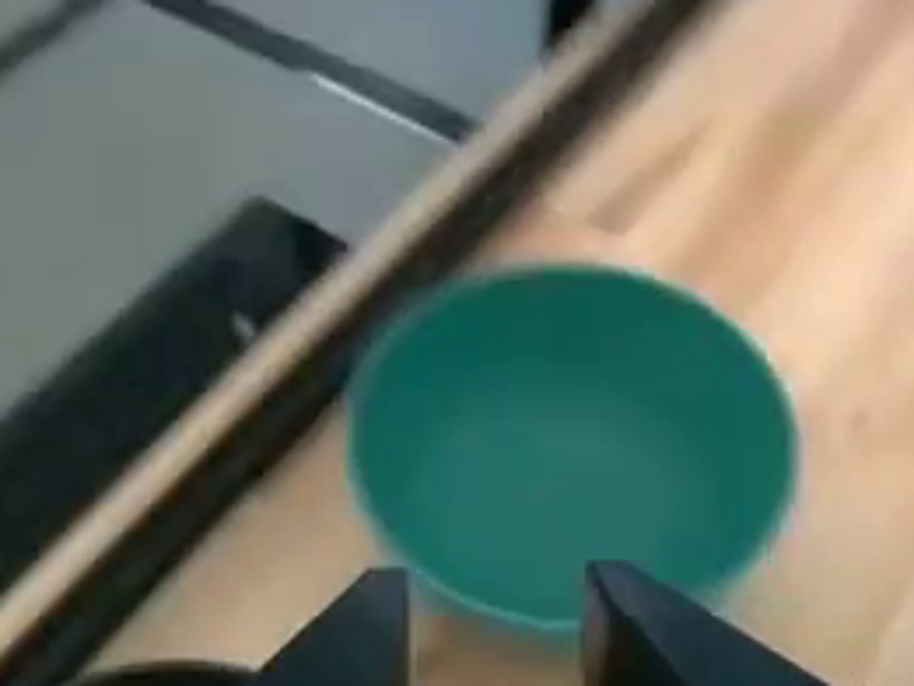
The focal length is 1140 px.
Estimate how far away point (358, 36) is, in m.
1.96
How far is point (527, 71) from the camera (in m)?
1.88
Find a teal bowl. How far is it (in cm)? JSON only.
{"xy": [572, 425], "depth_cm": 43.7}
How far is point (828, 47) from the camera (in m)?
0.60
